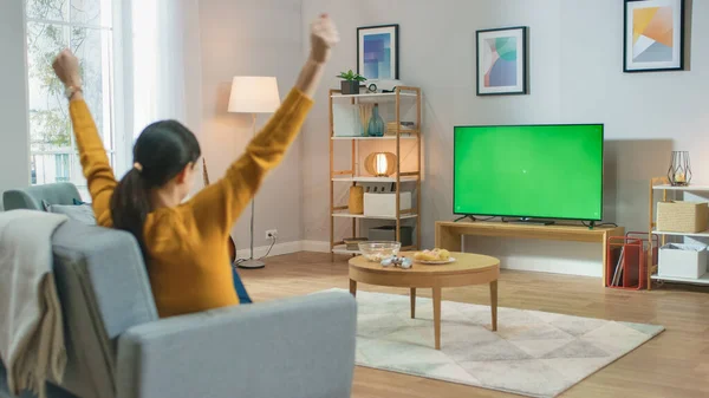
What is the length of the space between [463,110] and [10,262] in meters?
5.24

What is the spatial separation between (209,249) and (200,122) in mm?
4746

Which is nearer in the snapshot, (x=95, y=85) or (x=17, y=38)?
(x=17, y=38)

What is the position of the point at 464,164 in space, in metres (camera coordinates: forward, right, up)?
(6.75, 0.86, 0.27)

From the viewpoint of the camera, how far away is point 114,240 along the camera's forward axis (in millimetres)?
1957

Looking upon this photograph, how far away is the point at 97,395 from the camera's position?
2.09 meters

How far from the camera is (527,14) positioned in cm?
663

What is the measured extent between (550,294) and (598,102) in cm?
157

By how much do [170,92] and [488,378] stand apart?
12.0 ft

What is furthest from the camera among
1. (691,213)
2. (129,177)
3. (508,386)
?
(691,213)

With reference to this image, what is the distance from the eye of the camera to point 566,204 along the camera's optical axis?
6.29 m

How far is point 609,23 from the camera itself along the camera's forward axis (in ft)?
20.5

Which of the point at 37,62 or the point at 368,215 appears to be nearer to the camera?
the point at 37,62

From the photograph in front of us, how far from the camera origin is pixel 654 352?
4.12 metres

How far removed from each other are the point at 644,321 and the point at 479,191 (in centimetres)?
213

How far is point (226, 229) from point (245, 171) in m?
0.16

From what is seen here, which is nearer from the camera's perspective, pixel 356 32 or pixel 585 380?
pixel 585 380

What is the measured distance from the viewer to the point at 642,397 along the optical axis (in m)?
3.40

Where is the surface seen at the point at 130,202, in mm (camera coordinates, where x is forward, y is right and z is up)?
(2057, -534, -8)

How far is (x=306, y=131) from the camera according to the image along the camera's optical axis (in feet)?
25.8

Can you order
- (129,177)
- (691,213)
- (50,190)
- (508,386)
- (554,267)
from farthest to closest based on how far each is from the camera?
1. (554,267)
2. (691,213)
3. (50,190)
4. (508,386)
5. (129,177)

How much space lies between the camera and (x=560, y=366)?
12.7 feet

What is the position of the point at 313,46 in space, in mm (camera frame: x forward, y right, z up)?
(1865, -88, 329)
